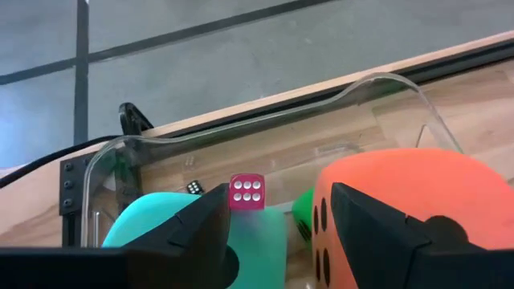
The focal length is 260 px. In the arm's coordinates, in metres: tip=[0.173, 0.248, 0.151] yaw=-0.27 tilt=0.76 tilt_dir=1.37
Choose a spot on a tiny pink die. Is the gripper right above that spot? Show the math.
Tiny pink die: at (246, 193)
Spot straight below the gripper: (281, 230)
Gap right in the image ≈ -0.015 m
Gap up in the image ≈ -0.002 m
Image right, in the arm's axes = (cos(yaw), sin(yaw)) = (cos(-0.27), sin(-0.27)) = (0.964, -0.267)
Image up, in the arm's axes = (-sin(yaw), cos(yaw)) = (0.267, 0.964)
Move = gap right · image right + gap up · image up = -0.015 · (0.964, -0.267) + (-0.002) · (0.267, 0.964) = (-0.015, 0.002) m
Goal = tip + move = (0.173, 0.248) + (-0.015, 0.002) = (0.158, 0.250) m
Distance to move = √((-0.015)² + 0.002²) = 0.015 m
Lined up (within 0.02 m)? 0.015 < 0.02, so yes
